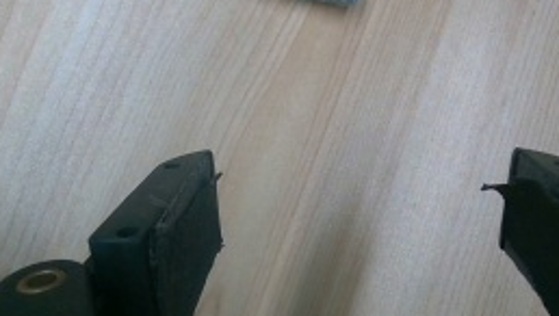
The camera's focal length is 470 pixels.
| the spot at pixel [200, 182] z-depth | 0.096 metres |
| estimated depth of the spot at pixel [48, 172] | 0.156 metres |
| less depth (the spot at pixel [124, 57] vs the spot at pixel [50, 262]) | the spot at pixel [50, 262] |
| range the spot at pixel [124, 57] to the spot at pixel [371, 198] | 0.094 metres |
